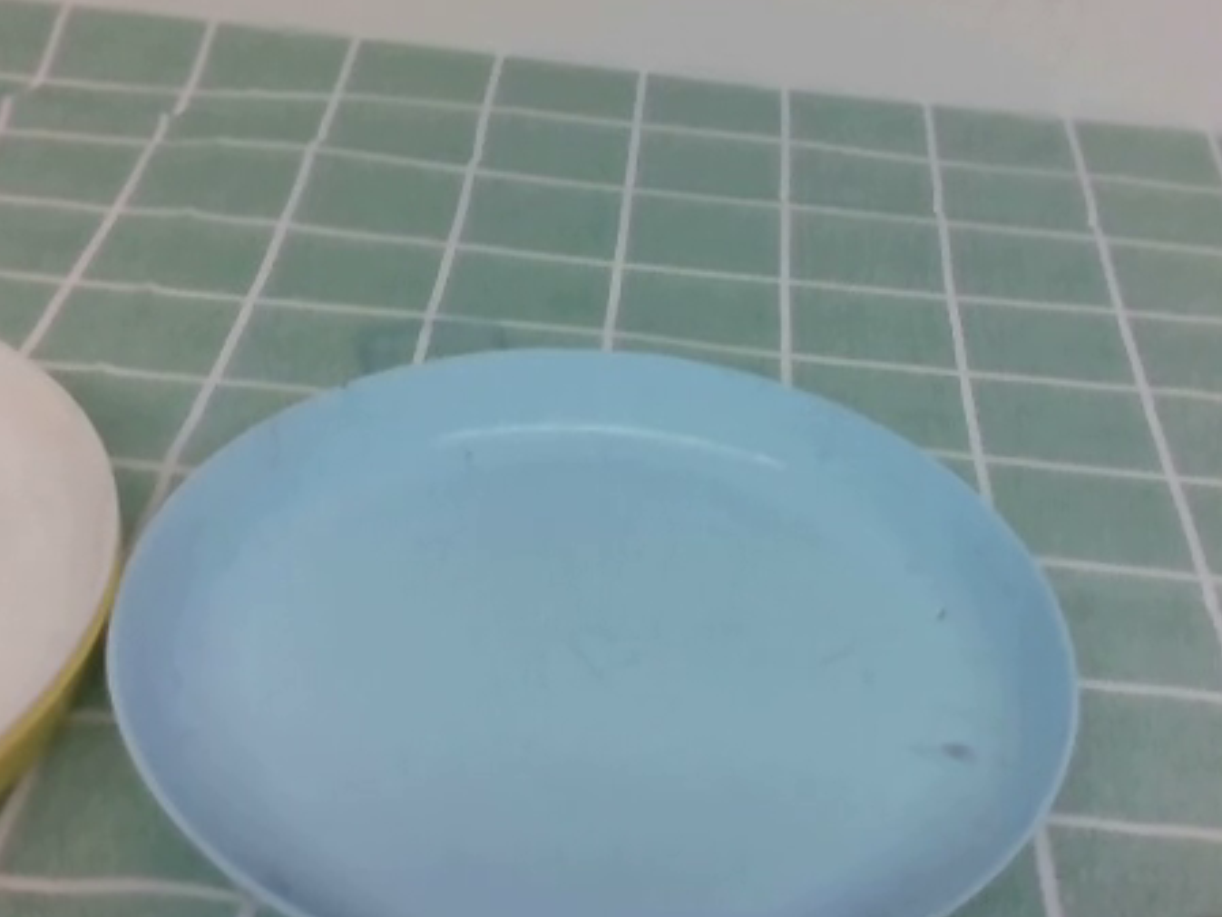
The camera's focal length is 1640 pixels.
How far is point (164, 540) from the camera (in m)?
0.34
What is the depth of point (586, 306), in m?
0.47
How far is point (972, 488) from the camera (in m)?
0.41
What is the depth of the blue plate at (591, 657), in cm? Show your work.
Actual size ≈ 19.0 cm
Edge pixels: (107, 678), (1079, 678)
Apparent size = 1079 − 107 = 972 px
Distance from the camera = focal length × actual size ÷ apparent size = 1640 × 19.0 ÷ 972 = 32.1 cm
